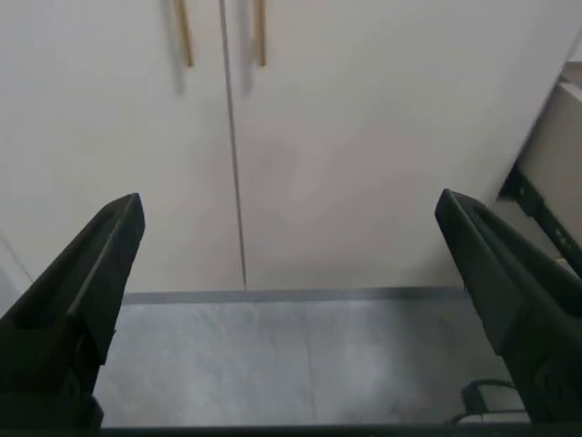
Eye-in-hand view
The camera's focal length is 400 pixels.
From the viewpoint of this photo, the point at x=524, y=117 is 0.56 metres away.
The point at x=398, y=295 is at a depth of 0.92 metres.
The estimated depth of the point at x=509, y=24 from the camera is 0.47 metres.
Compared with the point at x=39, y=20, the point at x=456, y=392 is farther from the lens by 0.37 metres.
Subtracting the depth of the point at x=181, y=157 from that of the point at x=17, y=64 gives -0.11 metres.
